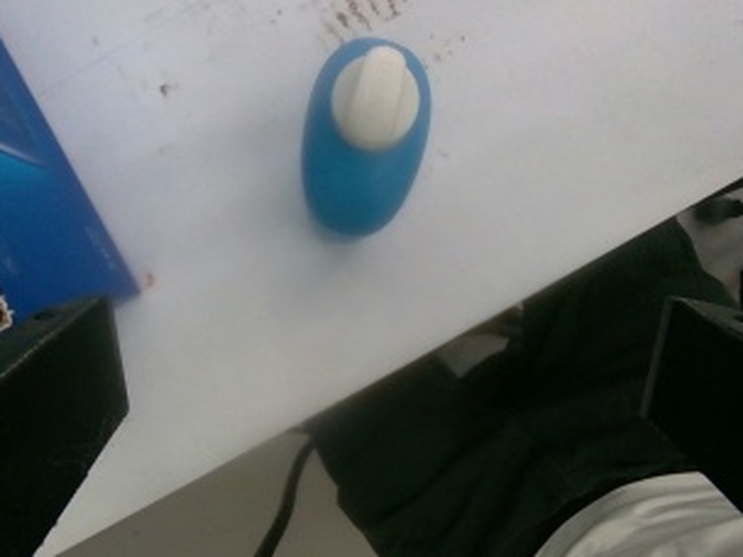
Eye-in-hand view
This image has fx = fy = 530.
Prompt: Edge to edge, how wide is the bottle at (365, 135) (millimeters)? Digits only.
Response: 49

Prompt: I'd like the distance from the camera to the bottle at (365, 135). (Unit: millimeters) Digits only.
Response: 198

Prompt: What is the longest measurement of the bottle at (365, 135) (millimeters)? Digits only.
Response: 82

